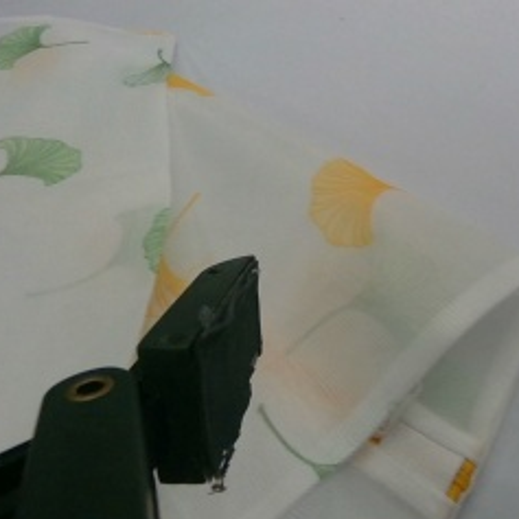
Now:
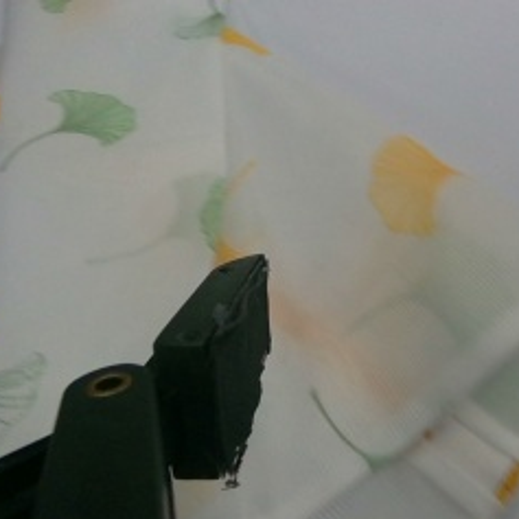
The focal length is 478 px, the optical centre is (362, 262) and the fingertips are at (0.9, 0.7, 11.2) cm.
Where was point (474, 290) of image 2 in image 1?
[415, 294]
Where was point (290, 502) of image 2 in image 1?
out of view
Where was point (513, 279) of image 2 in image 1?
[452, 280]
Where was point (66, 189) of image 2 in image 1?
[8, 229]
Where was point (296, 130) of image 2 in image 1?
[240, 161]
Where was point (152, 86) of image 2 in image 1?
[98, 129]
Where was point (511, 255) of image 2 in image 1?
[450, 258]
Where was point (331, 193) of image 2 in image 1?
[274, 215]
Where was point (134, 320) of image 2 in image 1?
[73, 349]
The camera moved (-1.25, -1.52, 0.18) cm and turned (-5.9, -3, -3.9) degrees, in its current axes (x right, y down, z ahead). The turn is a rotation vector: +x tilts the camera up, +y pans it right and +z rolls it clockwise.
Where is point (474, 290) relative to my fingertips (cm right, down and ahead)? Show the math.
Match in image 1: (415, 294)
Lens distortion: small
With the camera's turn undone = (415, 294) rotated by (5.9, 3, 3.9) degrees = (440, 249)
Parallax in y = 249 - 290 = -41 px
Pixels from centre = 249 - 262 = -13 px
Depth = (focal length * move down - pixels from centre * move ahead) / parallax = (478 * (-1.52) - (-13) * 0.18) / (-41) = (-726.56 - (-2.34)) / (-41) = -724.22 / (-41) = 17.7 cm
Right of the camera = (x - centre x) * depth / focal length = (474 - 362) * 17.7 / 478 = 4.1 cm
Down from the camera = (y - centre y) * depth / focal length = (290 - 262) * 17.7 / 478 = 1.0 cm
From the fingertips = (right, down, depth) - fingertips = (4.1, 1.0, 17.7) - (0.9, 0.7, 11.2) = (3.2, 0.3, 6.5) cm
Between the fingers? no
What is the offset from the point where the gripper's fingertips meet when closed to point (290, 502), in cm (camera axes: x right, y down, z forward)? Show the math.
Match in image 1: out of view, so can't triangulate
Depth: about 15.1 cm
Right of the camera = (x - centre x) * depth / focal length = (290 - 362) * 15.1 / 478 = -2.3 cm
Down from the camera = (y - centre y) * depth / focal length = (502 - 262) * 15.1 / 478 = 7.6 cm
From the fingertips = (right, down, depth) - fingertips = (-2.3, 7.6, 15.1) - (0.9, 0.7, 11.2) = (-3.2, 6.9, 3.9) cm
Between the fingers? no
